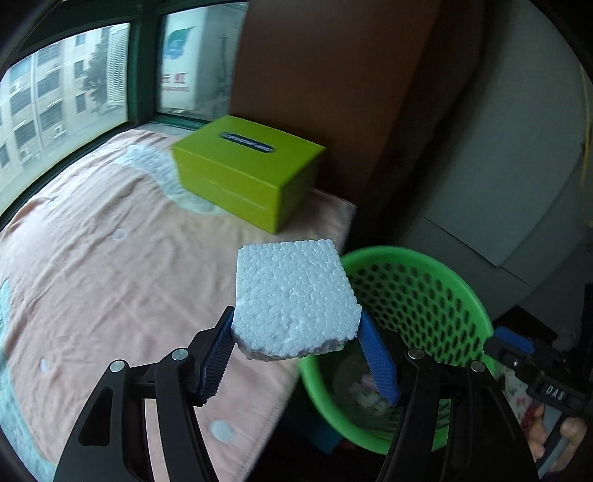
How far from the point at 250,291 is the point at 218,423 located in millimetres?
158

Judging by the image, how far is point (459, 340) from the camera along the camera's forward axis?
26.1cm

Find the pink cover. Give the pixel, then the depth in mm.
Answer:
(111, 259), 239 mm

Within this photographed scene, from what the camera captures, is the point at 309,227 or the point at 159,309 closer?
the point at 159,309

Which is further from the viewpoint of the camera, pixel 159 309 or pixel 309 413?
pixel 309 413

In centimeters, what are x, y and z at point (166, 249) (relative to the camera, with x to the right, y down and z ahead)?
(-17.3, -0.3, 27.1)

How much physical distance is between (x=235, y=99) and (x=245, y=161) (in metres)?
0.184

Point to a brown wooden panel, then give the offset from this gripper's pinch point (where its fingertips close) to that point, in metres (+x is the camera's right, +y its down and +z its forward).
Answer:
(333,92), offset (0.059, -0.281, 0.157)

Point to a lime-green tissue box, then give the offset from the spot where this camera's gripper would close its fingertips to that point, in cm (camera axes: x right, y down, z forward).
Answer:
(244,167), offset (-6.5, -14.3, 14.0)

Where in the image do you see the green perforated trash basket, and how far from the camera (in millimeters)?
(418, 292), 323 millimeters

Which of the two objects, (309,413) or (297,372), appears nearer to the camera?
(297,372)

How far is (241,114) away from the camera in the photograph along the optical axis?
14.37 inches

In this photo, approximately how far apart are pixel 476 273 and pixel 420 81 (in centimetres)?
64.8

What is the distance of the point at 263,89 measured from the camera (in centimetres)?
31.9

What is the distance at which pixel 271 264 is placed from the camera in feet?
0.382

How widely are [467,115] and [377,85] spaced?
0.360 meters

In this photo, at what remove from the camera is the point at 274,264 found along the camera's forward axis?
117 mm

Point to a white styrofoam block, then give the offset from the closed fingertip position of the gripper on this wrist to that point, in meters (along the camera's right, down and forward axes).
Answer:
[294,296], offset (0.000, -0.014, -0.023)

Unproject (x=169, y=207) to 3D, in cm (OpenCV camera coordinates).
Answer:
(-20.3, -7.1, 32.1)

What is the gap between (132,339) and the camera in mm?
188

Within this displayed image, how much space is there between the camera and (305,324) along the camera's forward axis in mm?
100

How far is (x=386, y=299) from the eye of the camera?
1.172 feet
